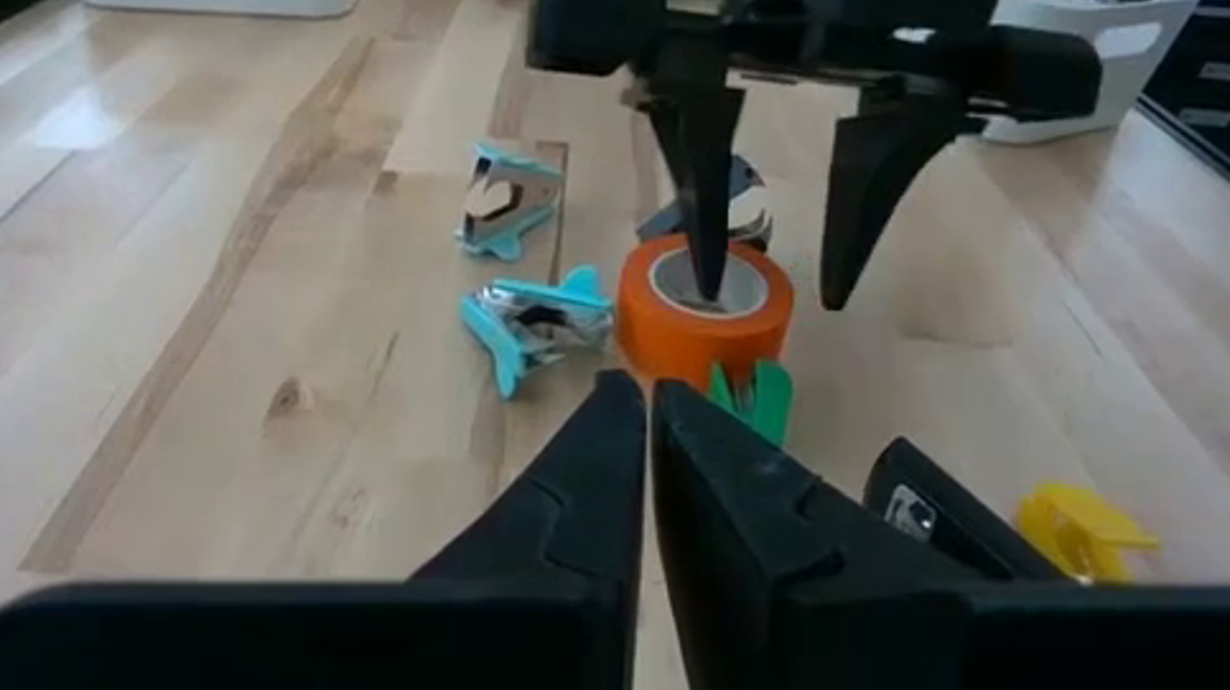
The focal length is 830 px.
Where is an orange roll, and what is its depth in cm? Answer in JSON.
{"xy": [676, 337], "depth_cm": 24.4}
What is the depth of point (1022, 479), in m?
0.222
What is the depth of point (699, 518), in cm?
7.8
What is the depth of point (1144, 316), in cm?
29.5
